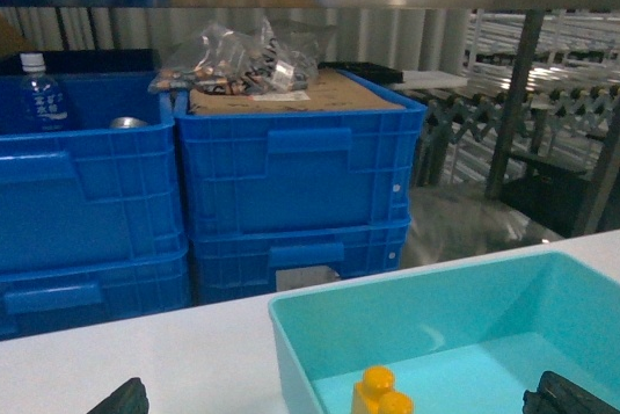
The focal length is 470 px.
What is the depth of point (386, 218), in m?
0.67
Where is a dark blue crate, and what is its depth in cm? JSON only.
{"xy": [86, 196], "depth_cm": 51.4}
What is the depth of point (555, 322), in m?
0.49
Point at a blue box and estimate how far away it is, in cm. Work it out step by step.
Location: (286, 171)
Edge pixels: (182, 164), (415, 145)
Size in the image = √((415 - 182)² + (164 - 145)²) = 234 px
Physical size ≈ 30.6 cm
Distance = focal length · physical size / size in the image = 470 · 30.6 / 234 = 61.5 cm
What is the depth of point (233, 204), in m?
0.61
